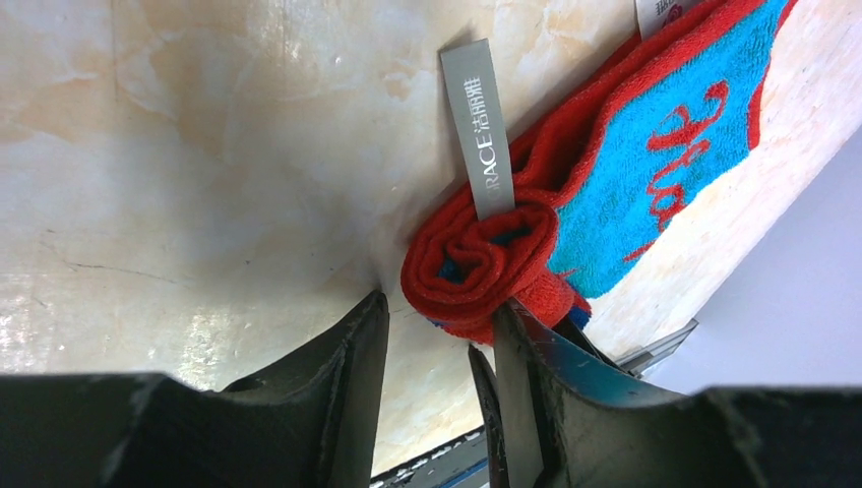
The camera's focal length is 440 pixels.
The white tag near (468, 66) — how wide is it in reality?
Close to 1.4 cm.
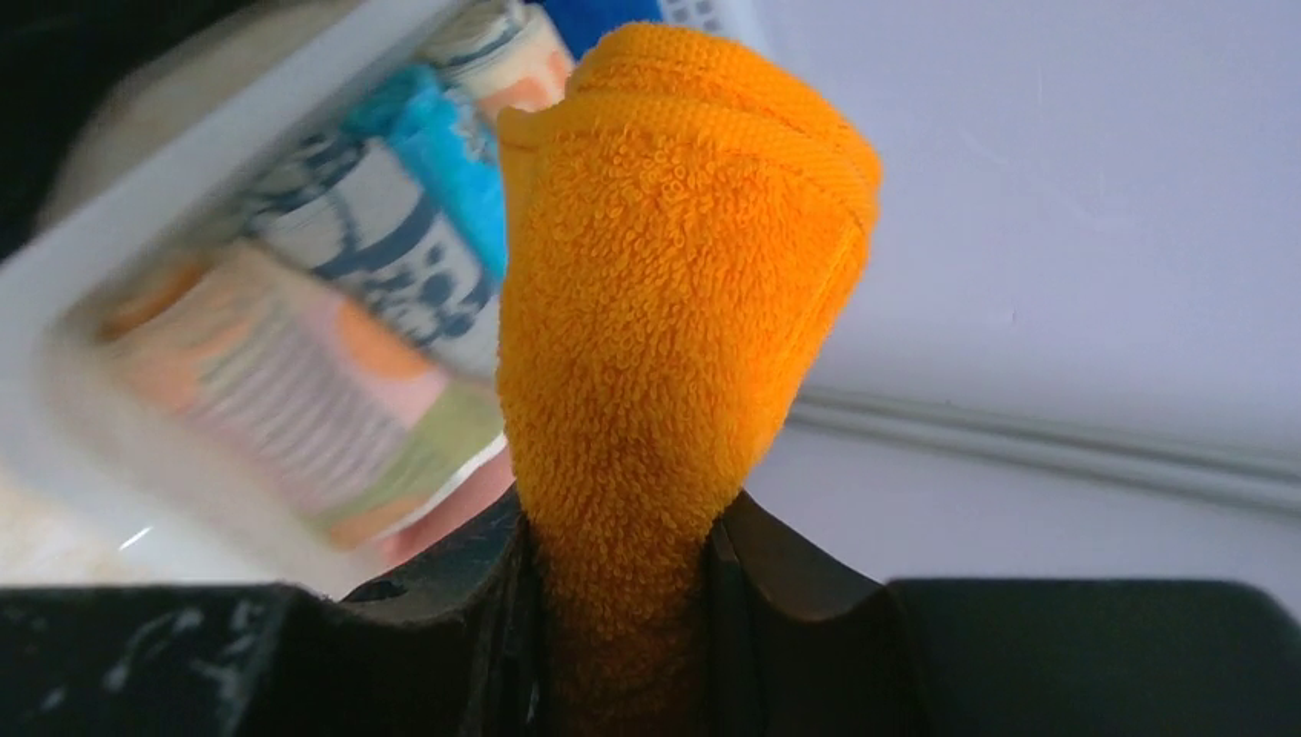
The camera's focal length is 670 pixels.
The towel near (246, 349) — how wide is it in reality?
Close to 6.5 cm.
